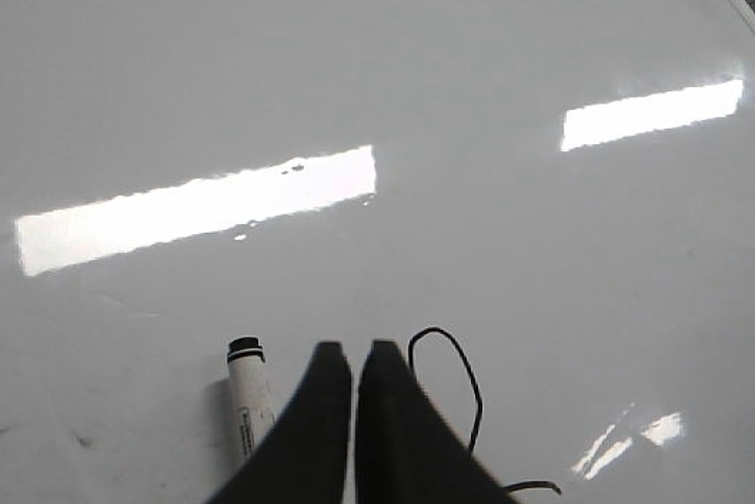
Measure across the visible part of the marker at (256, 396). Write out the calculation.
True span ≈ 1.6 cm
Opposite edges: (232, 400), (270, 394)
Span in the image = √((270 - 232)² + (400 - 394)²) = 38 px
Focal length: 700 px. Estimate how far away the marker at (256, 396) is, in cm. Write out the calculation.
Depth = focal length × true span / span in the image = 700 × 1.6 / 38 = 29.5 cm
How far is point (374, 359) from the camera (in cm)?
10.6
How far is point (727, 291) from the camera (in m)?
0.45
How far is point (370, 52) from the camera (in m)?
0.45
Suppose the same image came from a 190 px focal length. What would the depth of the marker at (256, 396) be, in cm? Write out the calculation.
Depth = focal length × true span / span in the image = 190 × 1.6 / 38 = 8.0 cm
